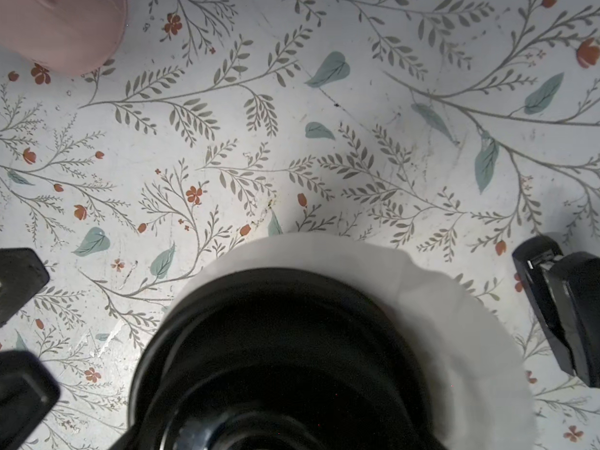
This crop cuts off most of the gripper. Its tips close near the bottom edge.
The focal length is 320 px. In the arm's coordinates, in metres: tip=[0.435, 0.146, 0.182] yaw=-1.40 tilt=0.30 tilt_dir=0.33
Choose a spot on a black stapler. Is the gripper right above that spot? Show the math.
Black stapler: at (570, 288)
Going straight down, the gripper lands at: (283, 443)
Gap right in the picture ≈ 0.177 m
Gap up in the picture ≈ 0.014 m
Picture right, in the arm's axes = (cos(yaw), sin(yaw)) = (cos(-1.40), sin(-1.40)) = (0.170, -0.985)
Picture up, in the arm's axes = (-sin(yaw), cos(yaw)) = (0.985, 0.170)
Move = gap right · picture right + gap up · picture up = 0.177 · (0.170, -0.985) + 0.014 · (0.985, 0.170) = (0.044, -0.172) m
Target = tip + move = (0.435, 0.146) + (0.044, -0.172) = (0.479, -0.026) m
Distance to move = √(0.044² + (-0.172)²) = 0.178 m
Lined up (within 0.02 m)? 0.178 ≥ 0.02, so no
